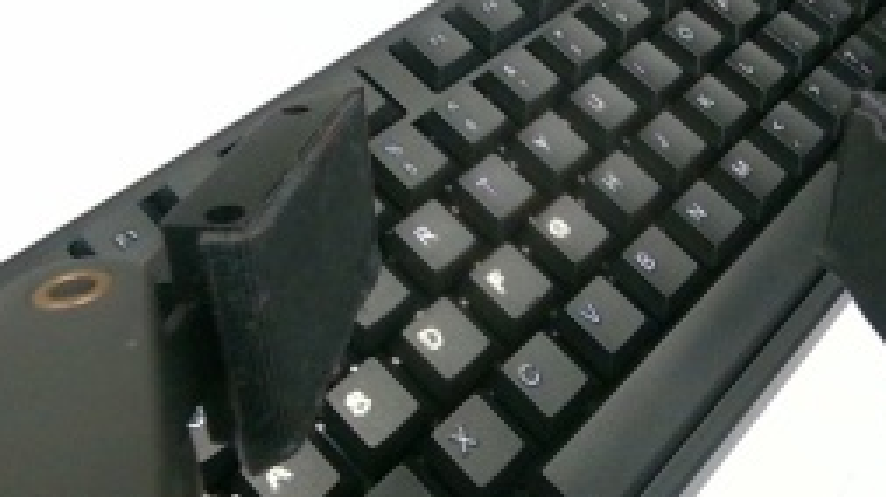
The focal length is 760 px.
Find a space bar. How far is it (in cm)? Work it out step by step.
Position in the image: (600, 467)
Opposite edges: (675, 330), (729, 380)
Size in pixels = √((729 − 675)² + (380 − 330)²) = 74 px
True size ≈ 1.5 cm
Distance from the camera = focal length × true size ÷ size in pixels = 760 × 1.5 ÷ 74 = 15.4 cm
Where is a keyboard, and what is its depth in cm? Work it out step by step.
Position in the image: (611, 92)
Opposite edges: (423, 12), (698, 467)
Size in pixels = √((698 − 423)² + (467 − 12)²) = 532 px
True size ≈ 13.1 cm
Distance from the camera = focal length × true size ÷ size in pixels = 760 × 13.1 ÷ 532 = 18.7 cm
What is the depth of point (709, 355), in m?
0.163
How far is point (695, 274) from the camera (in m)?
0.171
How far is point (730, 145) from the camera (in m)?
0.198
